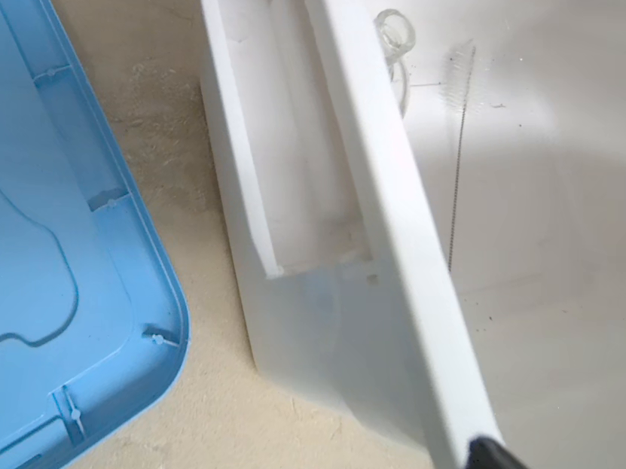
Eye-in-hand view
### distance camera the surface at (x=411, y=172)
125mm

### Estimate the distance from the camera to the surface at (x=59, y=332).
228mm

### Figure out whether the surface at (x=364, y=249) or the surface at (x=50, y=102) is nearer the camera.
the surface at (x=364, y=249)

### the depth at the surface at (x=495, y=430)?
121mm

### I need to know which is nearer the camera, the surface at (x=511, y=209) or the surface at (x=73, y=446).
the surface at (x=73, y=446)

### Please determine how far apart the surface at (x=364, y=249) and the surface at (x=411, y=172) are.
22mm

